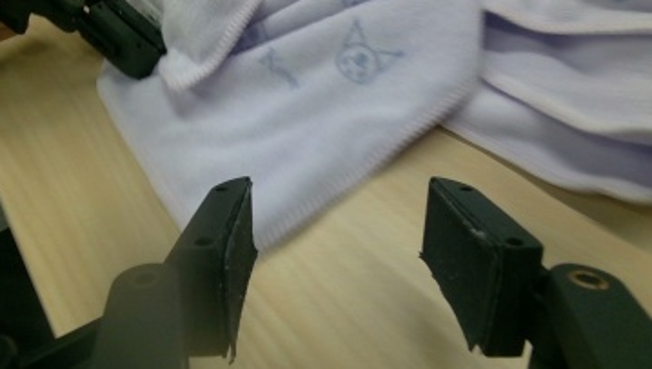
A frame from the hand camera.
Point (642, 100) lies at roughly 0.163 m from the camera.
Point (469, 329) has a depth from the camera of 0.082 m.
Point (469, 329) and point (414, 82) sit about 0.132 m from each other.
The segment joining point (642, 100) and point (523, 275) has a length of 0.137 m.
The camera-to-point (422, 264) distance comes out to 0.141 m.
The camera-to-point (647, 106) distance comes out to 0.161 m.
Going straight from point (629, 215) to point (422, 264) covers 0.072 m.
